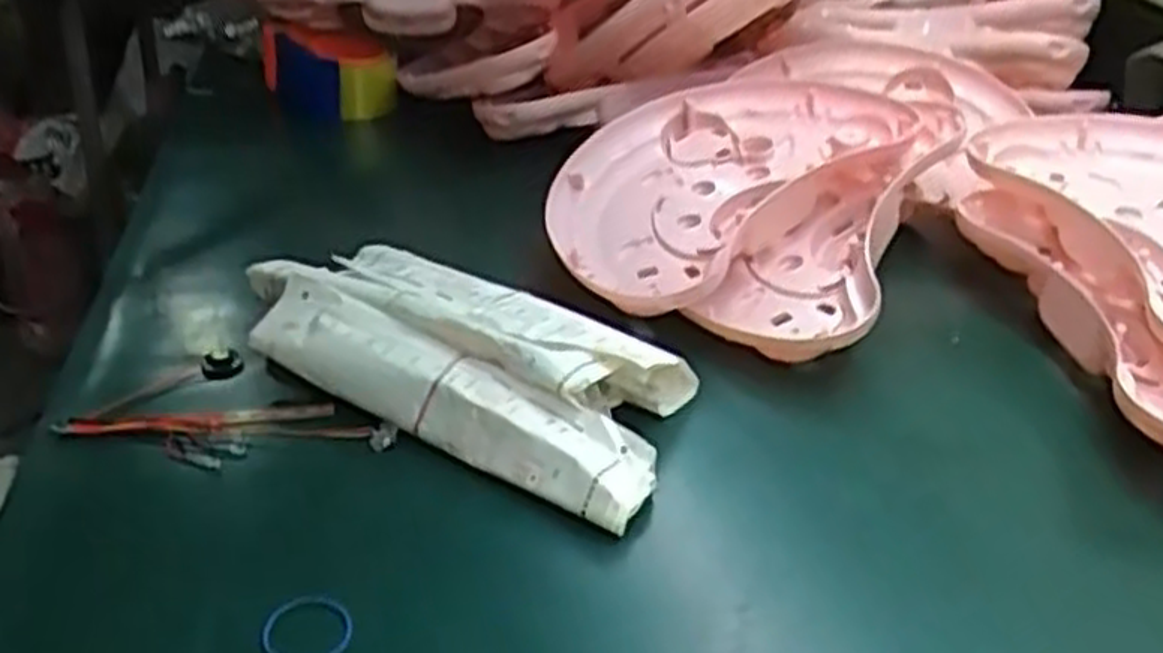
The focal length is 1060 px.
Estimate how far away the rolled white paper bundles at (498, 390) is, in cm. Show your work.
Opposite edges: (245, 271), (655, 467)
True size ≈ 30.9 cm
Size in the image = √((655 − 245)² + (467 − 271)²) = 454 px
Distance = focal length × true size / size in the image = 1060 × 30.9 / 454 = 72.1 cm
